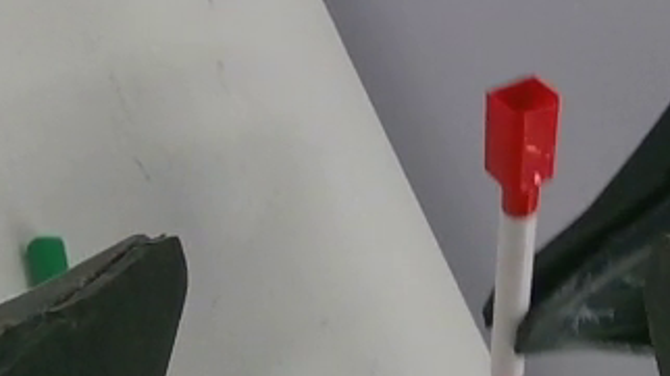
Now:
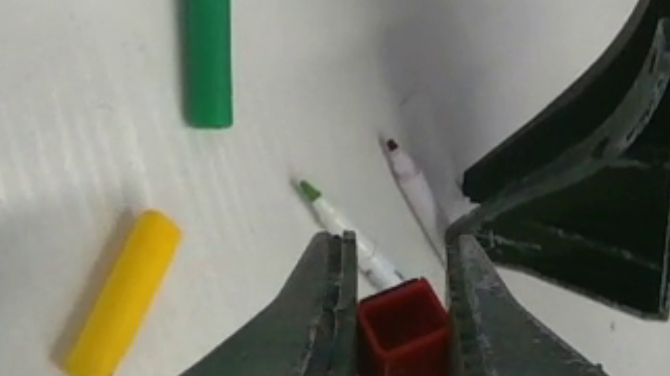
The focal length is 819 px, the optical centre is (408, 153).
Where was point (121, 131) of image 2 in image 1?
hidden
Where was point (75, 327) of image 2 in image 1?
out of view
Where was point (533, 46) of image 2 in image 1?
[310, 239]
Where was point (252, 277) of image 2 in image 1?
out of view
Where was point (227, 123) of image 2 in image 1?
hidden
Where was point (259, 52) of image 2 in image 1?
hidden
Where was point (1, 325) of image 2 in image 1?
out of view
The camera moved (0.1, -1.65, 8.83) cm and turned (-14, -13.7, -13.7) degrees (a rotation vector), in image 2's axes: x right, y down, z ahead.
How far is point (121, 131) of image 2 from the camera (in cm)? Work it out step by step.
In image 1: hidden, so can't triangulate
Depth ≈ 20.2 cm
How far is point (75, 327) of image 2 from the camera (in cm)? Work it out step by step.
In image 1: out of view, so can't triangulate
Depth ≈ 18.9 cm
